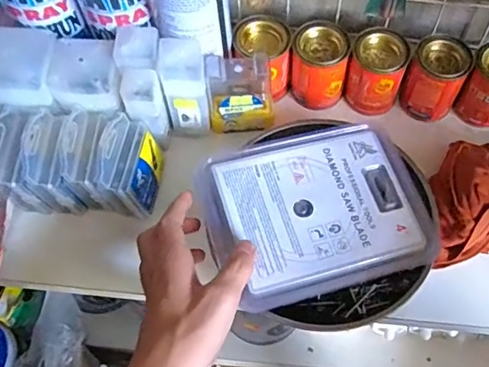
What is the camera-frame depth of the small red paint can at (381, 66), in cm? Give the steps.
Edges: (388, 29), (360, 114)
Actual size parallel to the image plane ≈ 8.9 cm
Apparent size = √((388 − 360)² + (114 − 29)²) = 89 px
Focal length ≈ 500 px
Distance = focal length × actual size ÷ apparent size = 500 × 8.9 ÷ 89 = 50.0 cm
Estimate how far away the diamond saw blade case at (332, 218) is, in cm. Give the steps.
Edges: (208, 243), (414, 184)
Actual size parallel to the image plane ≈ 18.1 cm
Apparent size = √((414 − 208)² + (243 − 184)²) = 214 px
Distance = focal length × actual size ÷ apparent size = 500 × 18.1 ÷ 214 = 42.3 cm
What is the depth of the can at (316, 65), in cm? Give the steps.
Edges: (324, 21), (312, 109)
Actual size parallel to the image plane ≈ 9.0 cm
Apparent size = √((324 − 312)² + (109 − 21)²) = 89 px
Distance = focal length × actual size ÷ apparent size = 500 × 9.0 ÷ 89 = 50.6 cm
